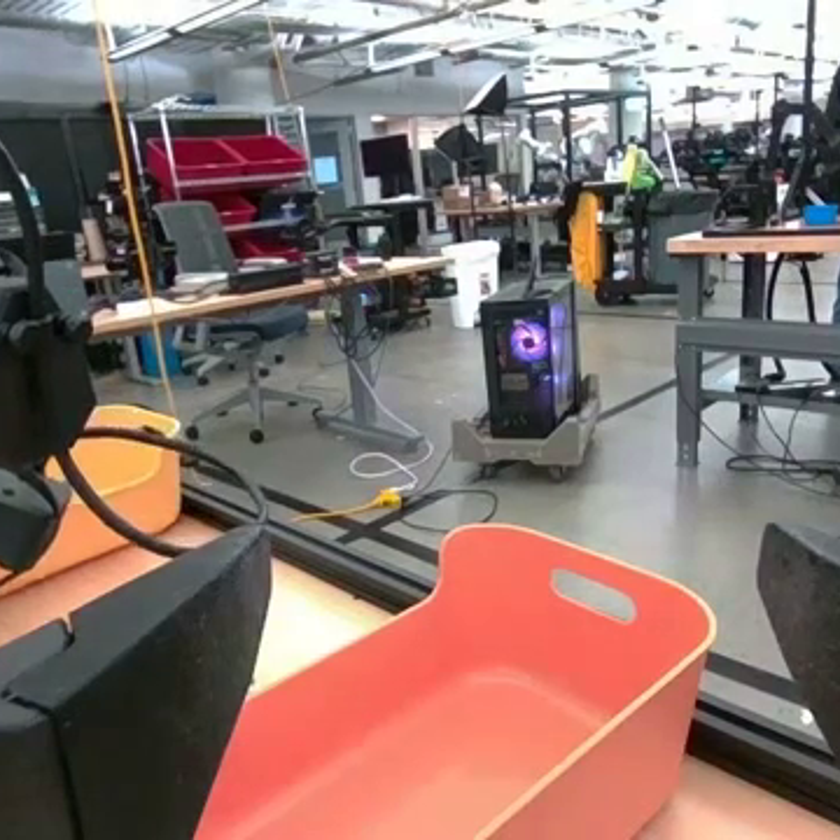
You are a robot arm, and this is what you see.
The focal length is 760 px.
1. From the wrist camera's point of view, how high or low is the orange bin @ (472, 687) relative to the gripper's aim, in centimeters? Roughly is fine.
20 cm down
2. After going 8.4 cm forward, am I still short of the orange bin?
yes
